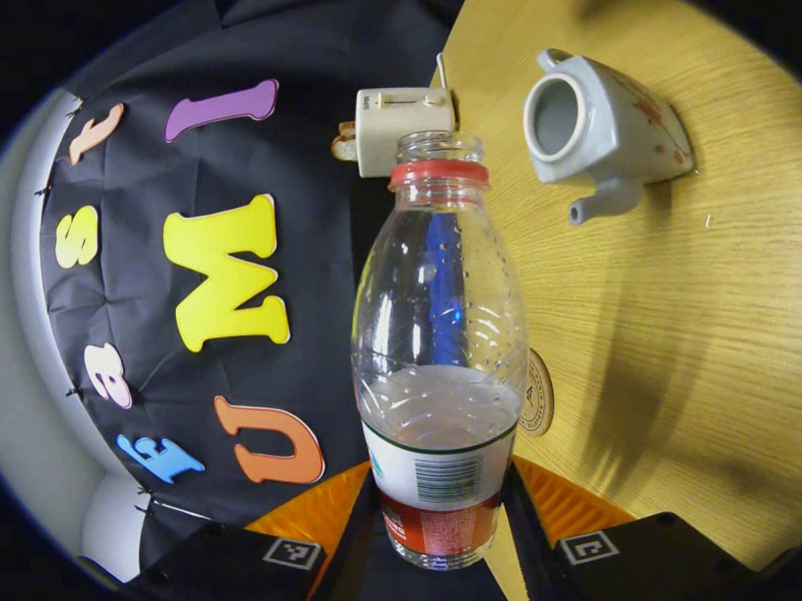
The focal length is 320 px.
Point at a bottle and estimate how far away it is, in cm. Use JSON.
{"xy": [438, 315], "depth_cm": 8.6}
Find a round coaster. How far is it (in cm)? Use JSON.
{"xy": [536, 410], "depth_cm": 31.5}
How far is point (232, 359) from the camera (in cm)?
61.0
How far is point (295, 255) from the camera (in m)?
0.584
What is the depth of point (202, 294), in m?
0.561
